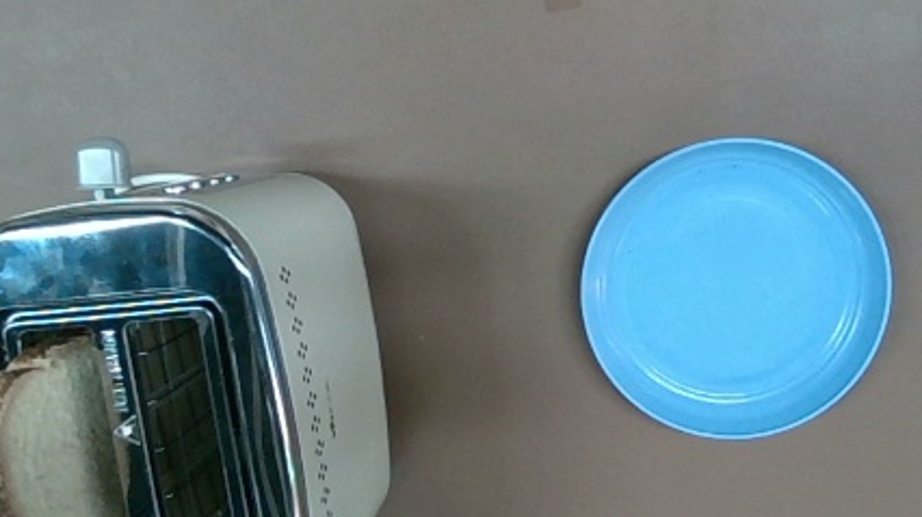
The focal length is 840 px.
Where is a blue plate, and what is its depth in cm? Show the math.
Position in the image: (736, 280)
Edges: (583, 288), (890, 288)
Size in the image = 890 - 583 = 307 px
True size ~ 19.8 cm
Distance from the camera = focal length * true size / size in the image = 840 * 19.8 / 307 = 54.2 cm
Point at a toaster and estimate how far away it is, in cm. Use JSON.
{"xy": [217, 286], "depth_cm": 38.4}
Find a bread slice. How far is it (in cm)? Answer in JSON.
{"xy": [44, 464], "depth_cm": 37.7}
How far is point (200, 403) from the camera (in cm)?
42.7
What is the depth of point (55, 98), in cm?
55.6
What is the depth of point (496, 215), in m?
0.56
